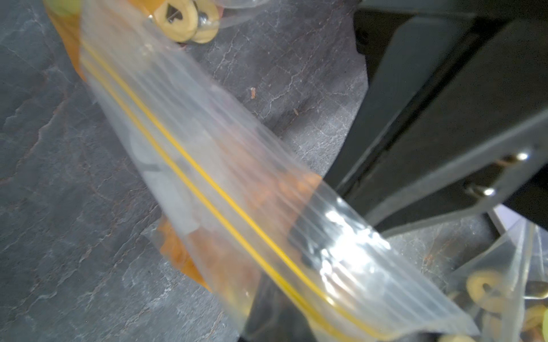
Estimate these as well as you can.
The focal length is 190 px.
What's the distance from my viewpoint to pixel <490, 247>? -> Pixel <490, 247> has a depth from the camera of 18.7 centimetres.
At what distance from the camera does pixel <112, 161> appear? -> In this image, the depth of pixel <112, 161> is roughly 14.6 centimetres.
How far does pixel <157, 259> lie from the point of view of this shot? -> The range from the camera to pixel <157, 259> is 14.9 centimetres.
